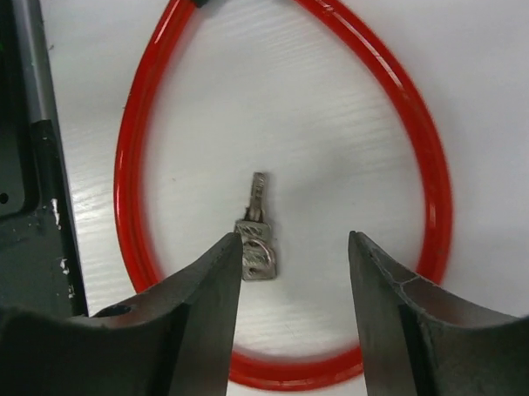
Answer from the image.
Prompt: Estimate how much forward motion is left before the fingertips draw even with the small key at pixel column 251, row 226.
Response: 26 mm ahead.

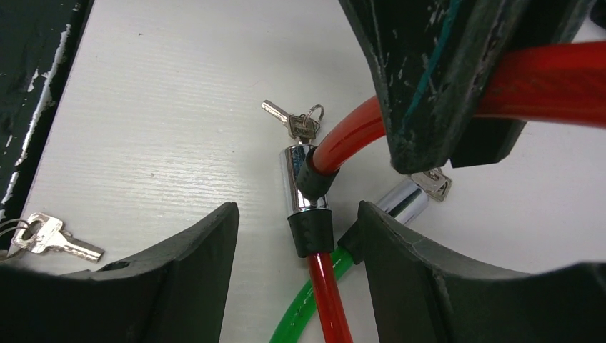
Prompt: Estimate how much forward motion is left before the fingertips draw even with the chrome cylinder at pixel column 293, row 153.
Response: 32 mm ahead.

